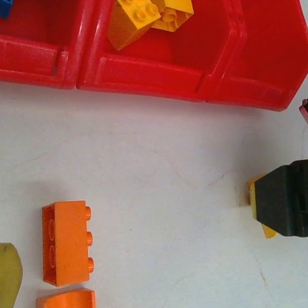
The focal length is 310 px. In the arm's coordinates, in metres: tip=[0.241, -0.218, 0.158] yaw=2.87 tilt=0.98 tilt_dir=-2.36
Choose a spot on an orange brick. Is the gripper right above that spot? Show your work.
Orange brick: at (67, 242)
Spot straight below the gripper: (60, 258)
Offset right in the image: about 0.003 m
Offset up in the image: about 0.009 m
Image right, in the arm's axes = (cos(yaw), sin(yaw)) = (cos(2.87), sin(2.87)) = (-0.963, 0.268)
Image up, in the arm's axes = (-sin(yaw), cos(yaw)) = (-0.268, -0.963)
Move = offset right * image right + offset up * image up = 0.003 * (-0.963, 0.268) + 0.009 * (-0.268, -0.963) = (-0.005, -0.008) m
Goal = tip + move = (0.241, -0.218) + (-0.005, -0.008) = (0.236, -0.226) m
Length of the move = sqrt((-0.005)^2 + (-0.008)^2) = 0.009 m
Lined up (within 0.02 m)? 0.009 < 0.02, so yes
